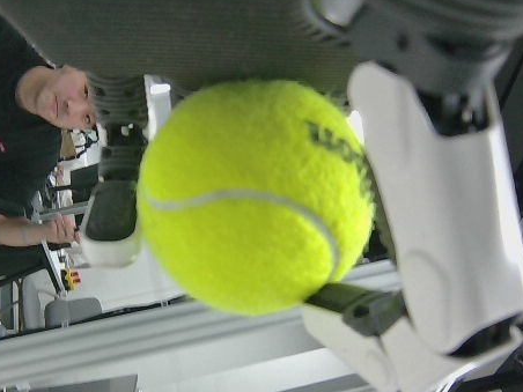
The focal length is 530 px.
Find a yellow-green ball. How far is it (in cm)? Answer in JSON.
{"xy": [256, 194], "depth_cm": 10.3}
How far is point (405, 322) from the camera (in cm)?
9.2
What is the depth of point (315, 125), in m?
0.107
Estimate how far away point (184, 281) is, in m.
0.118
